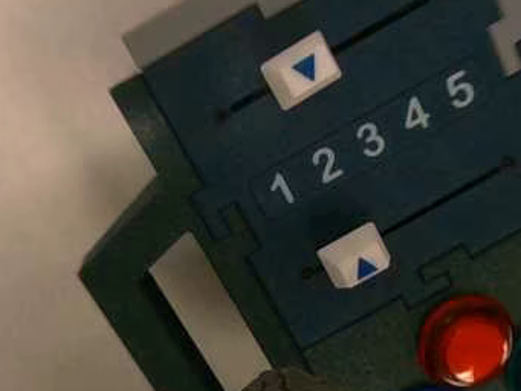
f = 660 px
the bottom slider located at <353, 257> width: 19 mm
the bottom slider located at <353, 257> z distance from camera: 193 mm
